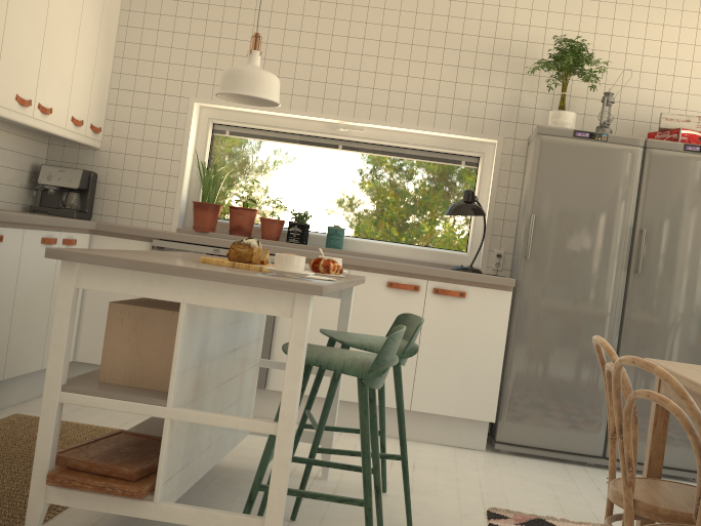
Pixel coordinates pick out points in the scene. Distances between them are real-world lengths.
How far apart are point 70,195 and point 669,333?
3.43 metres

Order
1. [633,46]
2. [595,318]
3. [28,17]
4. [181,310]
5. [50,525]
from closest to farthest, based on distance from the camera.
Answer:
[181,310]
[50,525]
[28,17]
[595,318]
[633,46]

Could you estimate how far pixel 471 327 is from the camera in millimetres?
4781

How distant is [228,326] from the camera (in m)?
3.17

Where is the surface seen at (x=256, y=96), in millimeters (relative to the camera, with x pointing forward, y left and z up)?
(3085, 318, 564)

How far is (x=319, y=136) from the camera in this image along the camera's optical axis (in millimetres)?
5591

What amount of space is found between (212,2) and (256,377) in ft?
8.71

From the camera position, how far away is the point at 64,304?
261 centimetres

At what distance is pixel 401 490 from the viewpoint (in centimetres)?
382

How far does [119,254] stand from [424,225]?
3.03 m

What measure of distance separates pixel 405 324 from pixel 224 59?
8.42 ft

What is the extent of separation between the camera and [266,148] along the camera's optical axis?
222 inches

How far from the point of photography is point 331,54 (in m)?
5.41

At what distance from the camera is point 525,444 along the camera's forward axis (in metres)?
4.79

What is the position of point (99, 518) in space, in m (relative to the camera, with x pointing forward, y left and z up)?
(2.99, 0.81, -0.83)

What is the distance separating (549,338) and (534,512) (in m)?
1.24

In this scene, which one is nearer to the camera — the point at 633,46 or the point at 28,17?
the point at 28,17

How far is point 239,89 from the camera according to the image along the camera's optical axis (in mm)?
3084

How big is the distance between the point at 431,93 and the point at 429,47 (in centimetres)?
28

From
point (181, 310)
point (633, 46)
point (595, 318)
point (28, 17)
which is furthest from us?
point (633, 46)

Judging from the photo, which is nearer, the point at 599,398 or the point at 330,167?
the point at 599,398

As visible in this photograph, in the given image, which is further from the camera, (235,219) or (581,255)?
(235,219)

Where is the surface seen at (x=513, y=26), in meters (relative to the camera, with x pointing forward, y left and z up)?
(5.30, -0.96, 1.40)
